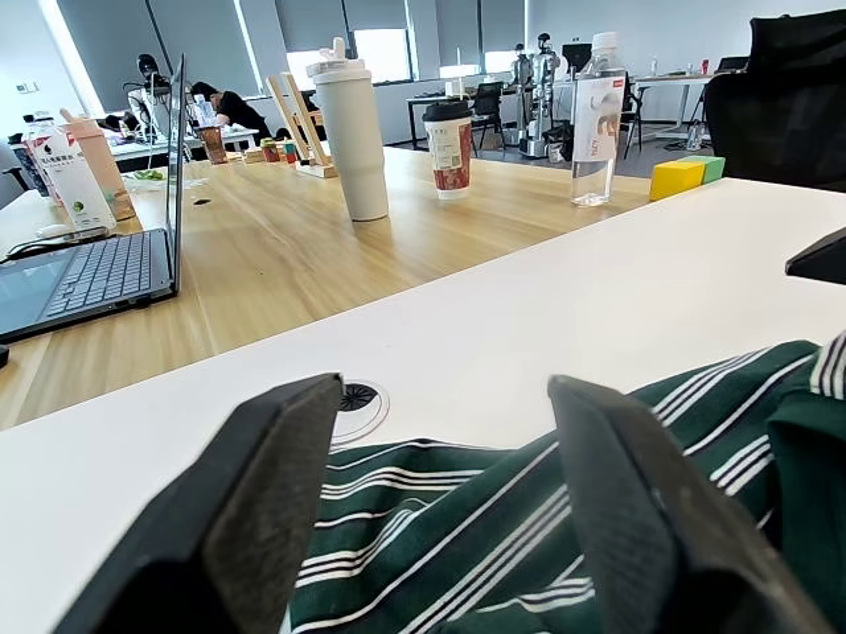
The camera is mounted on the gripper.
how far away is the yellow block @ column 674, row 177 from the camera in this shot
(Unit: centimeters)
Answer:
about 52.3 cm
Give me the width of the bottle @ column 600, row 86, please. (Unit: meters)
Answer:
about 0.054 m
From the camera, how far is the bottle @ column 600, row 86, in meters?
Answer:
about 0.500 m
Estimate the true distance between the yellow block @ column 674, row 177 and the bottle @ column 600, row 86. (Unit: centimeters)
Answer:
about 15.0 cm
